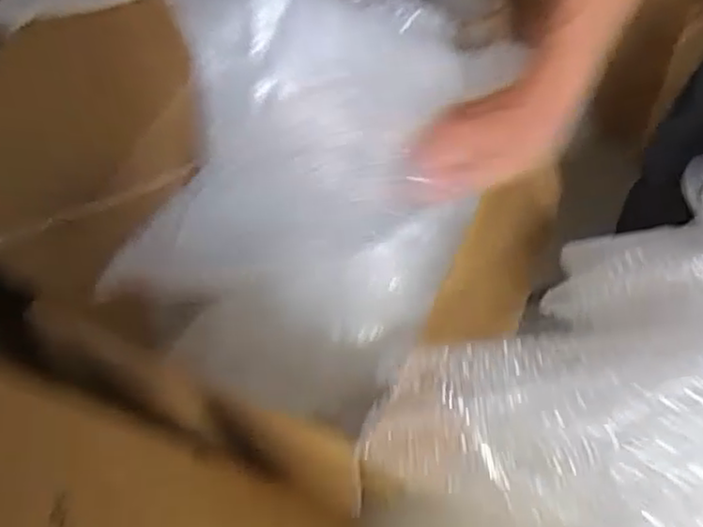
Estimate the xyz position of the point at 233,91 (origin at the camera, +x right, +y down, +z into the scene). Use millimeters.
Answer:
(-165, -242, 1013)

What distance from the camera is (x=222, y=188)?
1.021 meters

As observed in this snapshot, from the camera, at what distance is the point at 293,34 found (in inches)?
37.96

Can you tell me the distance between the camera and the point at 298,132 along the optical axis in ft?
3.354

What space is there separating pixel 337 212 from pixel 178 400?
13.49 inches

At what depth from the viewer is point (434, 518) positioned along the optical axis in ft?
3.586

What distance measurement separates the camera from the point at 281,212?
1.029 metres

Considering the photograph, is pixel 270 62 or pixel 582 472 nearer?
pixel 582 472

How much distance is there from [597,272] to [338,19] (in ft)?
1.635

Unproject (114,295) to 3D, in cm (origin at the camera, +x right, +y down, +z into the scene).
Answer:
(-30.8, 4.4, 94.3)

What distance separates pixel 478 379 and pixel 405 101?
50.7 cm

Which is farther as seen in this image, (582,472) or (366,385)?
(366,385)

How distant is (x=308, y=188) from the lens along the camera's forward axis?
3.379 ft

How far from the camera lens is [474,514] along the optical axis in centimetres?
110.1

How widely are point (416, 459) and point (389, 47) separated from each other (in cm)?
57.2

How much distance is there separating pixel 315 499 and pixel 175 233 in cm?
41.3

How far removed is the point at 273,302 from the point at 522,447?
0.527 m

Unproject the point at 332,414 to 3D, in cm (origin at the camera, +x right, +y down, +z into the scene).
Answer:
(-2.5, 21.1, 96.3)

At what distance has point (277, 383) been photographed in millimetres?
974

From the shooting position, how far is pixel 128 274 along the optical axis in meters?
0.954
